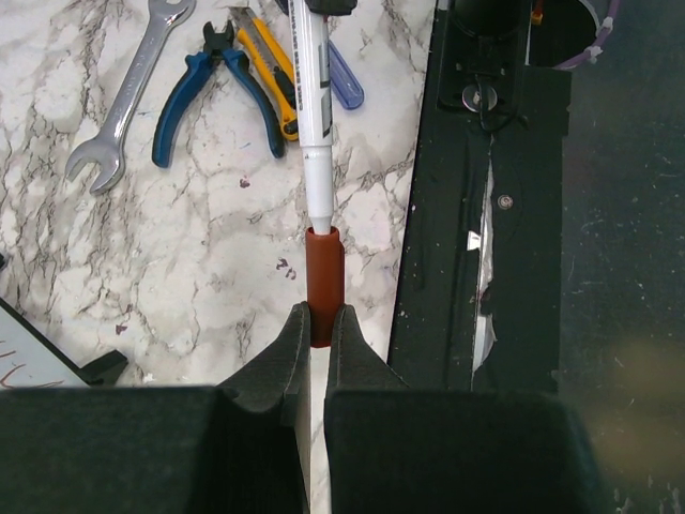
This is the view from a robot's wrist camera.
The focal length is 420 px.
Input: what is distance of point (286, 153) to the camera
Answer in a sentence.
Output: The estimated depth of point (286, 153) from the camera is 36.2 cm.
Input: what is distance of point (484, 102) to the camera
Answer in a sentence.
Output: The estimated depth of point (484, 102) from the camera is 36.2 cm.
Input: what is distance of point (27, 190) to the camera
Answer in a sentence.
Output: The estimated depth of point (27, 190) from the camera is 36.0 cm.
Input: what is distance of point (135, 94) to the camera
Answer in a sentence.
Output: The estimated depth of point (135, 94) from the camera is 37.9 cm.
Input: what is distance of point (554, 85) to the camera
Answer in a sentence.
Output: The estimated depth of point (554, 85) from the camera is 36.9 cm.
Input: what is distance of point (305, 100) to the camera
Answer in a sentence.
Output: The estimated depth of point (305, 100) from the camera is 11.5 cm.
